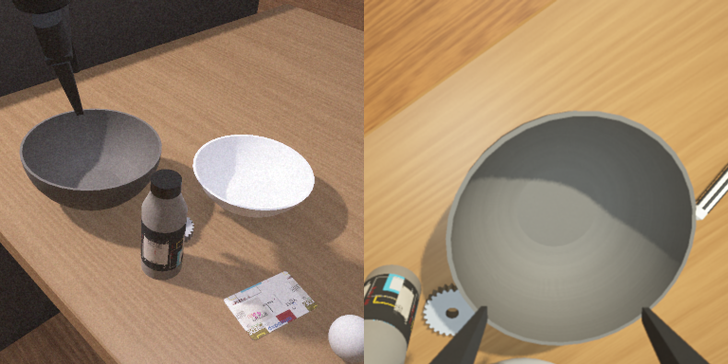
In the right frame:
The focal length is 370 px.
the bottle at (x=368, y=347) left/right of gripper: Left.
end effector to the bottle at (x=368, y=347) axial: 2 in.
